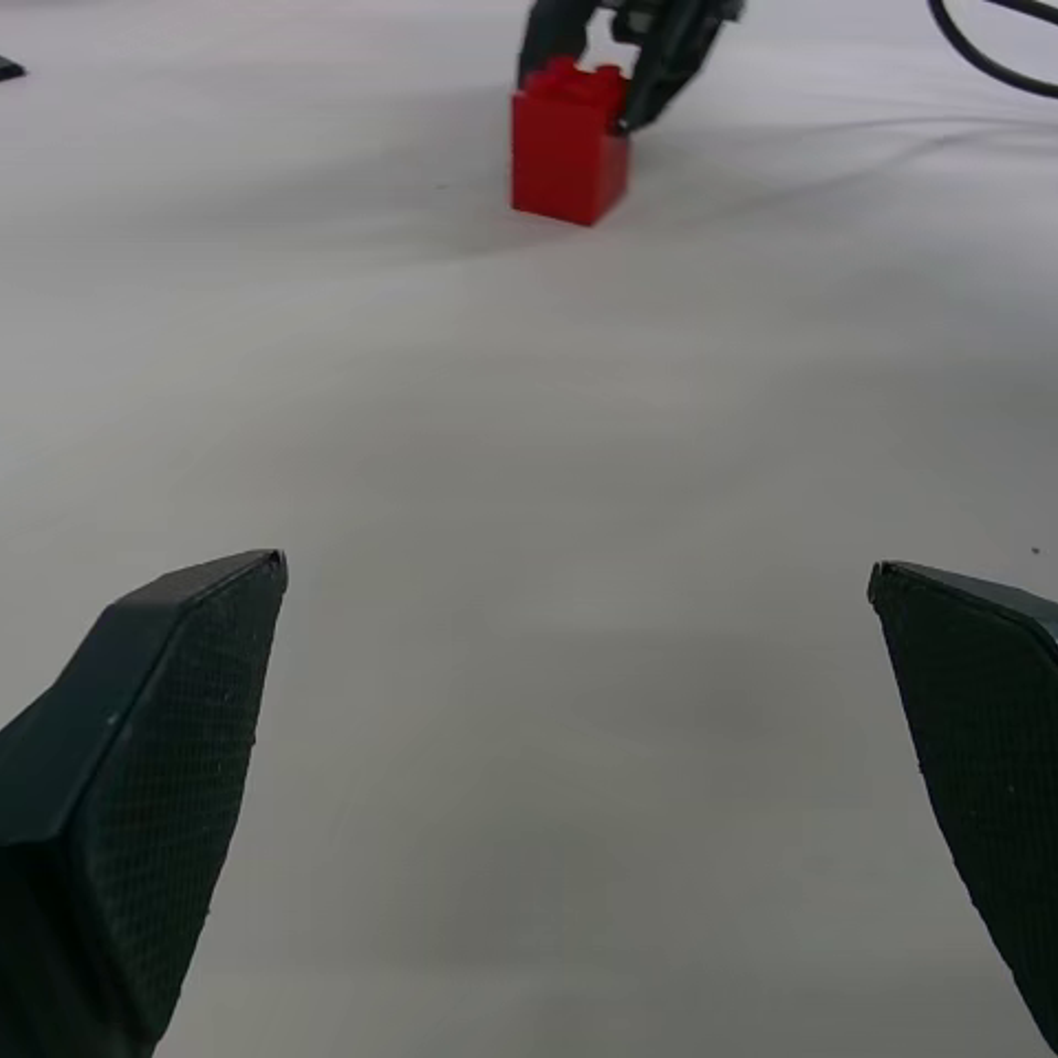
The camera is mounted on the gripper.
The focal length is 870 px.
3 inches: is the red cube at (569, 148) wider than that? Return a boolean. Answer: false
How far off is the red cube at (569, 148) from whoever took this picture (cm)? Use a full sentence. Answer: The range from the camera to the red cube at (569, 148) is 27.6 centimeters.
